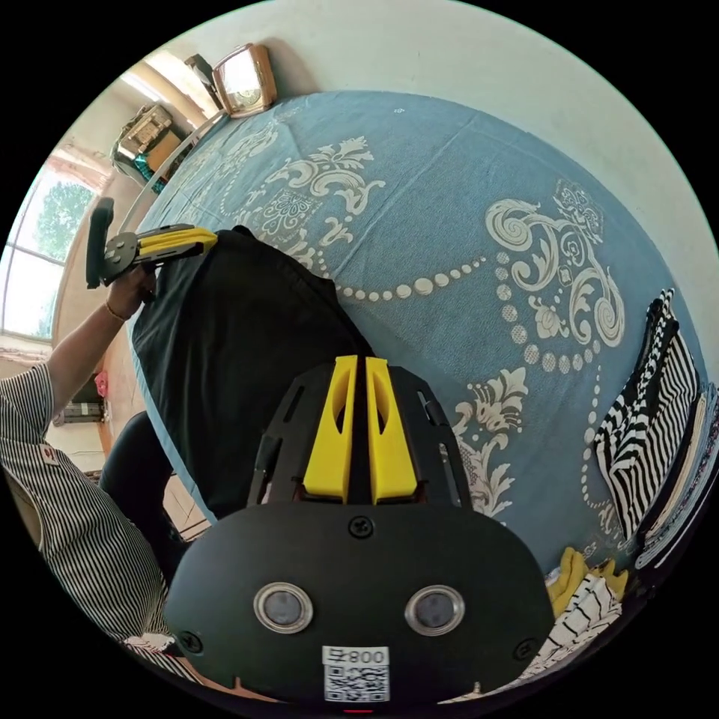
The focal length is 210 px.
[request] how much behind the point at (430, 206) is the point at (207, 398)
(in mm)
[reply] 31mm
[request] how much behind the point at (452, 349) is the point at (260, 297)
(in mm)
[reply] 37mm
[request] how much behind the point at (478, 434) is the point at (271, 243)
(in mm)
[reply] 80mm
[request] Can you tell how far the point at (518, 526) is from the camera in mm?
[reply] 152mm
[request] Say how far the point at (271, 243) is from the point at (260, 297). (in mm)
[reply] 98mm
